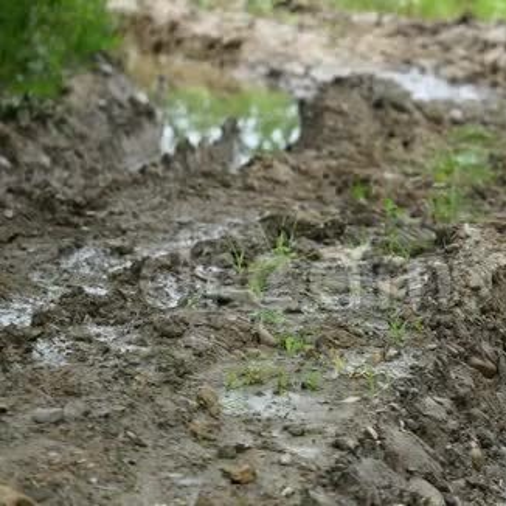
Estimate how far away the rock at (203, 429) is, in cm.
1253.9
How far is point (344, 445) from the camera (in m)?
12.586
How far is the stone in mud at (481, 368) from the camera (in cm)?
1593.7
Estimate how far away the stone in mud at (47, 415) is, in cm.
1212.5
